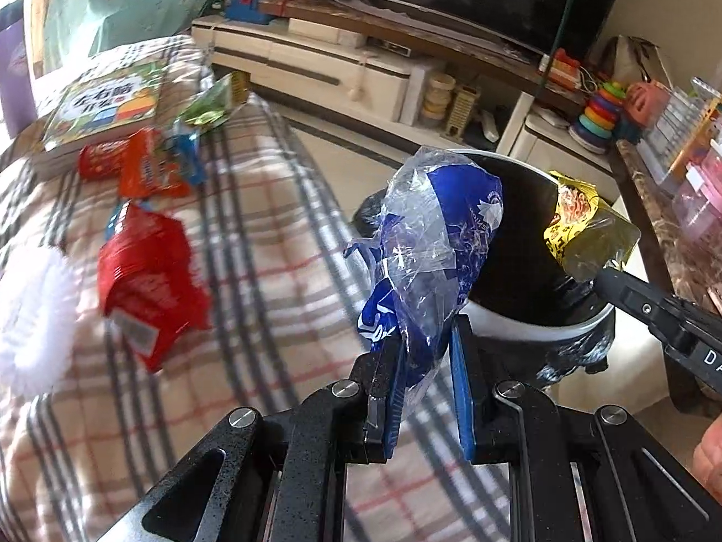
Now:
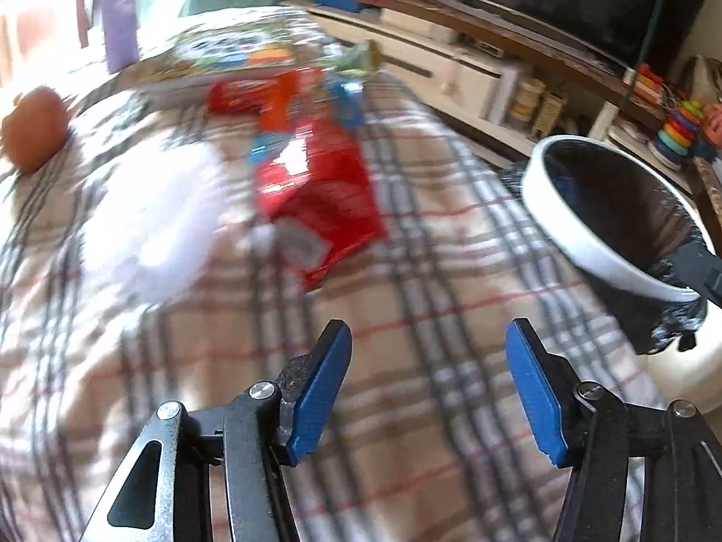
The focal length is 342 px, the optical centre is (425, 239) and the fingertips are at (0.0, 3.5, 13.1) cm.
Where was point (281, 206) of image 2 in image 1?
[108, 299]
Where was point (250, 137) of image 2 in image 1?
[112, 205]
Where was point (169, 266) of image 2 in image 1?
[40, 364]
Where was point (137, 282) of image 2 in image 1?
[20, 382]
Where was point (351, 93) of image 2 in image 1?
[193, 147]
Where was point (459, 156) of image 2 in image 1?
[307, 197]
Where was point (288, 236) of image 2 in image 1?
[124, 324]
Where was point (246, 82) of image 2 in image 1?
[108, 145]
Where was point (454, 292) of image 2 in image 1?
[284, 363]
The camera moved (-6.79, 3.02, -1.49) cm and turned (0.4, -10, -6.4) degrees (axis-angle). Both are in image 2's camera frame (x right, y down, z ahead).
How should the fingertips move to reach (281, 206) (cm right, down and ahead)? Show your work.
Same point in image 1: (108, 299)
Lens distortion: too large to triangulate
Depth ≈ 15.2 cm
Right of the camera ≈ -6.8 cm
Down from the camera ≈ -1.6 cm
From the fingertips = (right, down, depth) - fingertips = (-6.8, -1.6, 15.2) - (0.0, 3.5, 13.1) = (-6.8, -5.1, 2.1) cm
Would the fingertips close on that exact spot? no
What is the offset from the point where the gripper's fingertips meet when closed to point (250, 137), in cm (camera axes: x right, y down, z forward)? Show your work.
Same point in image 1: (112, 205)
Lens distortion: too large to triangulate
Depth ≈ 23.5 cm
Right of the camera ≈ -13.7 cm
Down from the camera ≈ -8.0 cm
From the fingertips = (right, down, depth) - fingertips = (-13.7, -8.0, 23.5) - (0.0, 3.5, 13.1) = (-13.7, -11.5, 10.4) cm
Would the fingertips close on that exact spot? no
